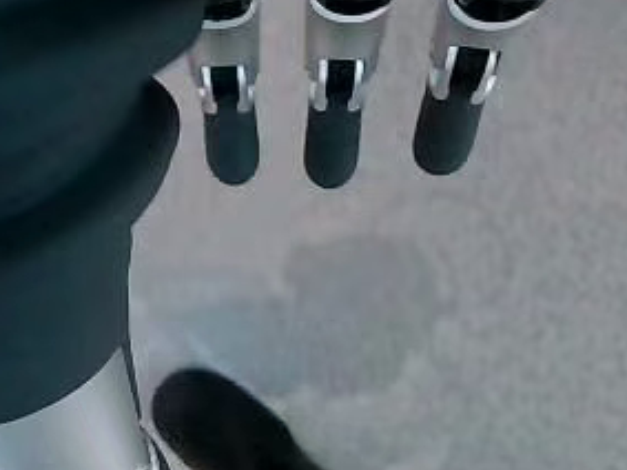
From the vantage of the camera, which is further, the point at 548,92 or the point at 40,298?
the point at 548,92

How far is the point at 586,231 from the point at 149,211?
0.320 metres

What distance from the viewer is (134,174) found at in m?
0.083

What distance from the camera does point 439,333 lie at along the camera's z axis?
0.509 m

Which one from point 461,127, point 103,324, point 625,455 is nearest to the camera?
point 103,324

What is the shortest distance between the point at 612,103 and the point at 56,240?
0.517 meters

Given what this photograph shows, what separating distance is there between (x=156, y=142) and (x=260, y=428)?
437 millimetres

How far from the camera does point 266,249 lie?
53.0 centimetres

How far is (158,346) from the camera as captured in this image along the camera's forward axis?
1.716ft

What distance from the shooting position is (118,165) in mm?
81

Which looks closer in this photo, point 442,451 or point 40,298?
point 40,298

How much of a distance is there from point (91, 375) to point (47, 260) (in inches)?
1.36

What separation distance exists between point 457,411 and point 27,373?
1.450ft

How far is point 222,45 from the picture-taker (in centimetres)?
16.1

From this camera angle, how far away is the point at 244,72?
17.0 centimetres

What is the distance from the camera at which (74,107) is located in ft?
0.226

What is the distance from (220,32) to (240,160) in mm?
43

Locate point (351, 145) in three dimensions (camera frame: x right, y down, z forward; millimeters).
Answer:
(10, -24, 199)

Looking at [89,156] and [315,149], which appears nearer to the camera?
[89,156]

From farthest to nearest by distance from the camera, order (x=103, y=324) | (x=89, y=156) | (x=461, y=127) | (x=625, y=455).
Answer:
(x=625, y=455) > (x=461, y=127) > (x=103, y=324) > (x=89, y=156)

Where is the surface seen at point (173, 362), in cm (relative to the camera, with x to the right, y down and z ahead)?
(-10.6, 9.7, 51.9)

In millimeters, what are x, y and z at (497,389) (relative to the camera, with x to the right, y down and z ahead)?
(130, 110, 500)

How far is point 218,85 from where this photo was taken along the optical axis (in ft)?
0.563
